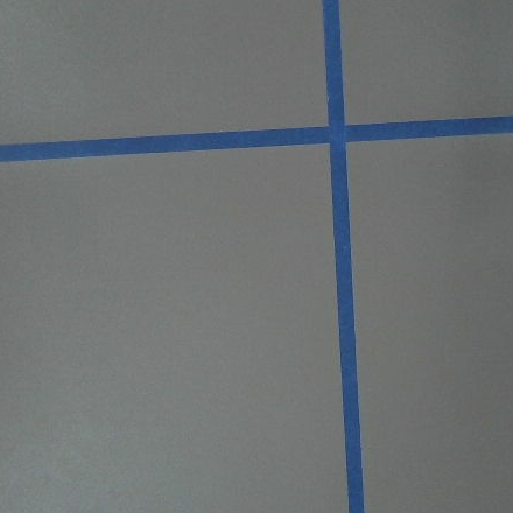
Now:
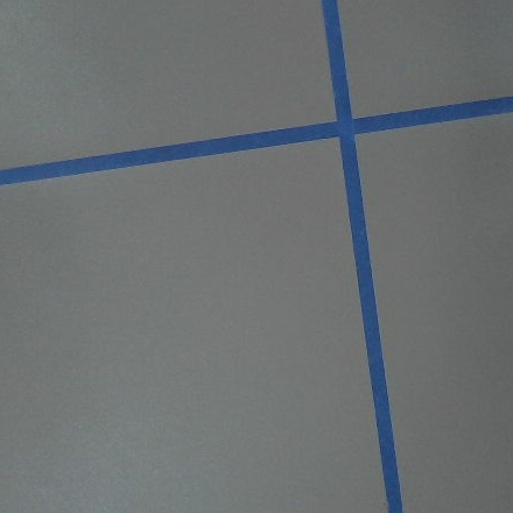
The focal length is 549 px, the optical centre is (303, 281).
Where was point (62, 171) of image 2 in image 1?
[32, 155]
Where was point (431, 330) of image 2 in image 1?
[410, 354]
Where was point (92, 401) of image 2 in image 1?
[47, 400]
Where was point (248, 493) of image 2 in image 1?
[205, 509]
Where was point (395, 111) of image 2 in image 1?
[391, 121]
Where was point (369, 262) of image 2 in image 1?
[350, 278]
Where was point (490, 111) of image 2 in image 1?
[490, 129]
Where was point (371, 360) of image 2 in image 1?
[344, 381]
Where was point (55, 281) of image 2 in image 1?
[17, 270]
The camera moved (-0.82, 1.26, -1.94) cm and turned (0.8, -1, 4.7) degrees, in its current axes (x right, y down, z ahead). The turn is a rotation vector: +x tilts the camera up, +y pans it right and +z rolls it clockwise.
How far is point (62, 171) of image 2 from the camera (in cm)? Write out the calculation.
In image 1: (32, 155)
Lens distortion: small
Without the rotation = (32, 155) rotated by (-0.8, 1, -4.7) degrees = (36, 186)
Parallax in x = 36 - 62 = -26 px
Pixels from centre = 36 - 303 = -267 px
Depth = (focal length * move right - pixels from centre * move ahead) / parallax = (549 * (-0.82) - (-267) * (-1.94)) / (-26) = (-450.18 - 517.98) / (-26) = -968.16 / (-26) = 37.2 cm
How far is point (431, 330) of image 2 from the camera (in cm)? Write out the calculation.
In image 1: (410, 354)
Lens distortion: small
Without the rotation = (410, 354) rotated by (-0.8, 1, -4.7) degrees = (426, 353)
Parallax in y = 353 - 330 = 23 px
Pixels from centre = 353 - 281 = 72 px
Depth = (focal length * move down - pixels from centre * move ahead) / parallax = (549 * 1.26 - 72 * (-1.94)) / 23 = (691.74 - (-139.68)) / 23 = 831.42 / 23 = 36.1 cm
